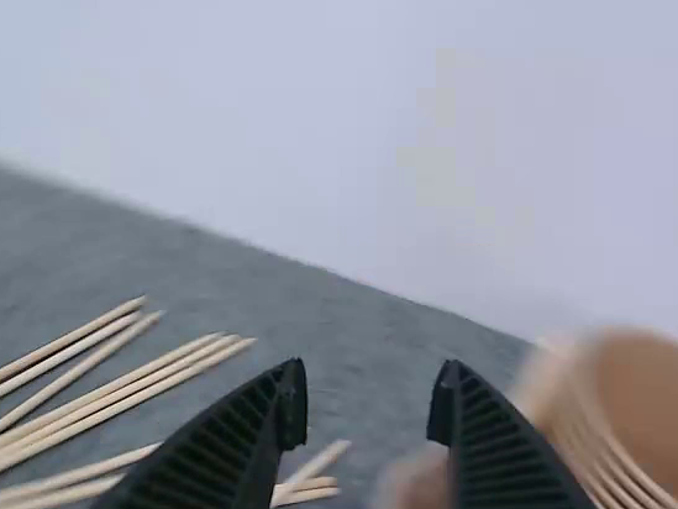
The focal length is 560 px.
How far away from the viewer does pixel (413,273) sit (centimeters)? Digits only. Answer: 46.0
How far does pixel (527,226) sit from pixel (447,297) (centimeters)? Digits only. Answer: 9.3
How far away from the viewer does pixel (527,226) sit (centimeters)? Digits only. Answer: 41.3
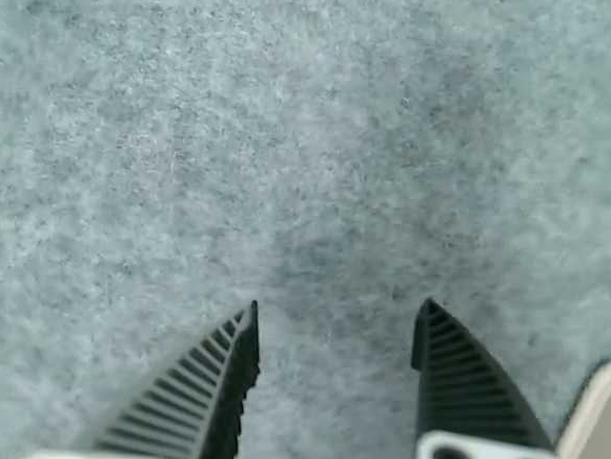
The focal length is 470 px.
How far away from the viewer does pixel (558,270) sit (centimeters)? Digits only. Answer: 18.8
How far does pixel (217,231) sit from pixel (605,417) (centimeters)? Digits only. Answer: 16.8
How far away from the viewer does pixel (148,454) sit (centimeters)? Digits only. Answer: 7.6
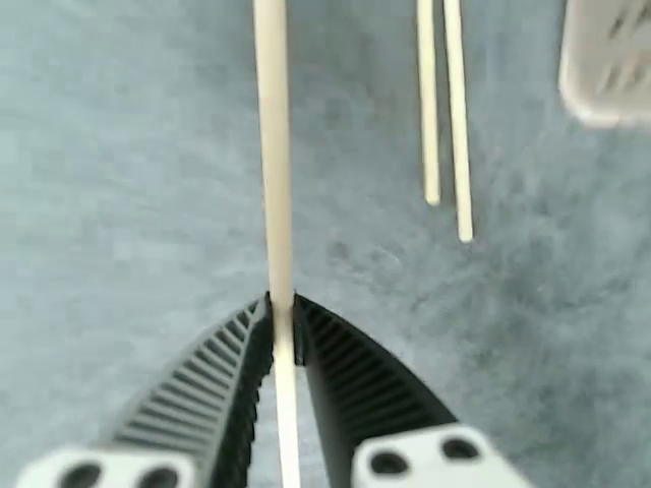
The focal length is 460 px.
How far away from the viewer does pixel (210,137) sit (centimeters)? Digits only. Answer: 21.3
How far does pixel (154,283) sit from pixel (210,137) (centimeters)? Digits only. Answer: 8.0
How far away from the viewer does pixel (273,429) sit (centimeters)? Digits only. Answer: 23.8
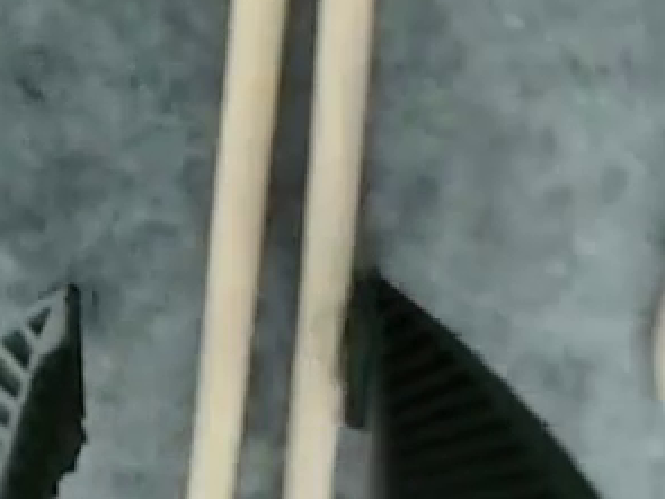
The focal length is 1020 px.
How far away from the viewer does pixel (82,114) sit (centimeters)? Digits only. Answer: 11.6
How far does pixel (118,398) sit from pixel (82,114) (centimeters)? Digits only. Answer: 3.6
How far away from the viewer does pixel (454,276) sit (centimeters)? Digits only. Answer: 12.5
